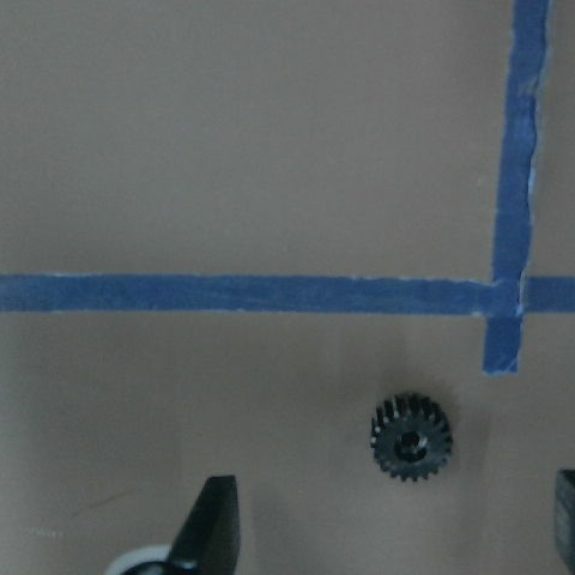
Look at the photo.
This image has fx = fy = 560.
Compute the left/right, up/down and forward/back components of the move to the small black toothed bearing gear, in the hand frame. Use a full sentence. Your fingertips get to the small black toothed bearing gear if you move the hand 0.2 inches to the right, 0.7 inches up and 0.3 inches back.
